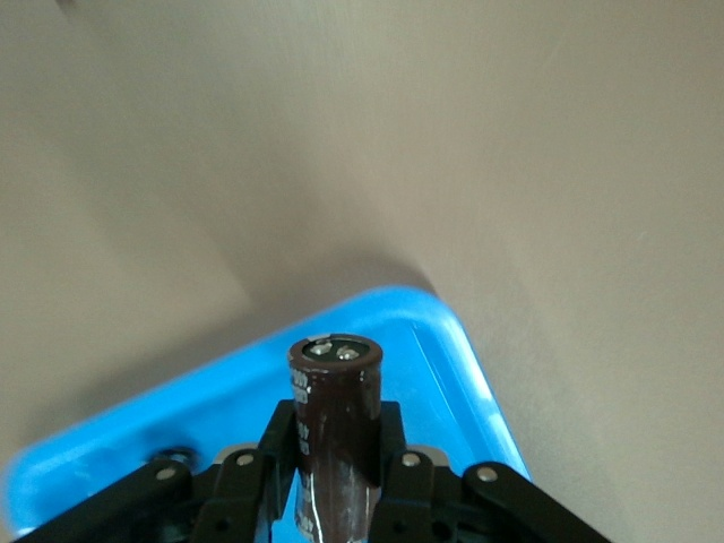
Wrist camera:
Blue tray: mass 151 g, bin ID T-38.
Query: Give me the depth of the dark brown capacitor at x=333, y=434.
Result: 0.127 metres
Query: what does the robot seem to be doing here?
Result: The gripper is holding a capacitor over a blue tray, either picking it up or placing it.
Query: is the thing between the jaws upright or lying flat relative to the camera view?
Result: Upright, terminals at the top
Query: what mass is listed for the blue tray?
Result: 151 g
Query: What's the depth to pixel x=256, y=355?
Result: 0.212 metres
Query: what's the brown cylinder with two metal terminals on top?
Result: It looks like a large electrolytic capacitor.
